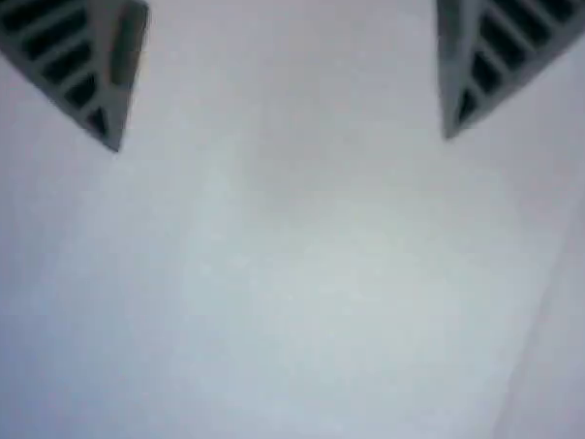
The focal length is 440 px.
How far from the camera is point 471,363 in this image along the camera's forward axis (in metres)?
0.159

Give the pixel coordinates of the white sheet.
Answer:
[298,319]

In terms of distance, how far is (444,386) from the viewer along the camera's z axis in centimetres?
15.7

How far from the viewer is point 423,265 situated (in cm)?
17.0

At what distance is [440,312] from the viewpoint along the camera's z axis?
0.165m

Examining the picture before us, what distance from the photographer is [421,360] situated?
0.160 meters

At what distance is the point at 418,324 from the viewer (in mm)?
164

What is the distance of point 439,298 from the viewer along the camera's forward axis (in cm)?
16.6
